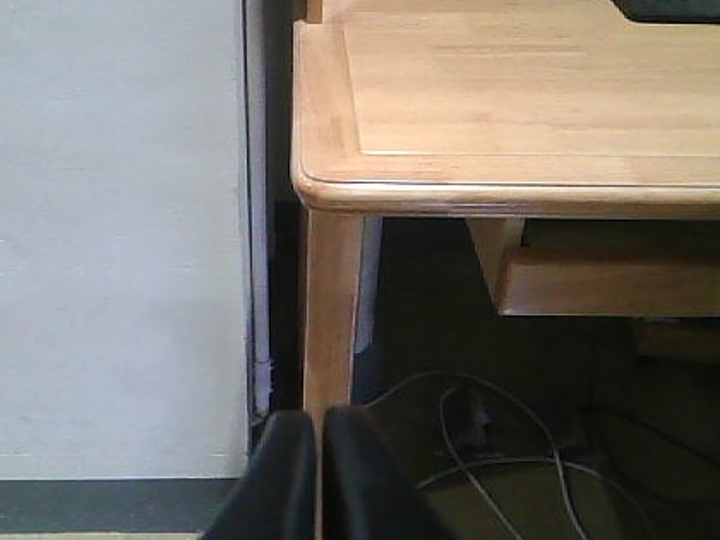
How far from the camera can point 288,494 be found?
3.59 inches

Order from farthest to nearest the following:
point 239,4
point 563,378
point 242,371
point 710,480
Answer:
point 563,378 → point 710,480 → point 242,371 → point 239,4

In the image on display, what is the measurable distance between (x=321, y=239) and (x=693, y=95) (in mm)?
324

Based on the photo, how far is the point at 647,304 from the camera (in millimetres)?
610

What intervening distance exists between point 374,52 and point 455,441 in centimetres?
80.9

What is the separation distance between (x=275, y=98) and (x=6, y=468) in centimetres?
60.0

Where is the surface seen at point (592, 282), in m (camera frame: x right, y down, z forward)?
(0.161, 0.008, 0.602)

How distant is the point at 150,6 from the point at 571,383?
3.365 ft

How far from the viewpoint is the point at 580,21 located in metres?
0.806

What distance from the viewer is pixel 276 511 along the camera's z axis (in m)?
0.088

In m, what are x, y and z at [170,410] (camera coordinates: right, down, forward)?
(-0.235, 0.175, 1.049)

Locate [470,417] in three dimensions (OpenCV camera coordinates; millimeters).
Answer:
(182, 243, 1416)

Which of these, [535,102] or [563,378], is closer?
[535,102]

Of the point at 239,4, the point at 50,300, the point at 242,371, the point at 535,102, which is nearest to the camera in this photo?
the point at 535,102

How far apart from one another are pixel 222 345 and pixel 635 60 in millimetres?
544

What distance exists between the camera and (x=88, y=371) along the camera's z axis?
1.001 metres

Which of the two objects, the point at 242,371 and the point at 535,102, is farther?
the point at 242,371

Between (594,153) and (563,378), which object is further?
(563,378)

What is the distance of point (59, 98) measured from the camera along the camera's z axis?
799 mm

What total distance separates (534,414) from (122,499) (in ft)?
2.238

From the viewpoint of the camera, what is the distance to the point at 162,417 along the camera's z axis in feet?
3.463

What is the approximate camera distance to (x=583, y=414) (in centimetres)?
144.2

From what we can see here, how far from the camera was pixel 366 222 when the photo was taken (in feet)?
1.916
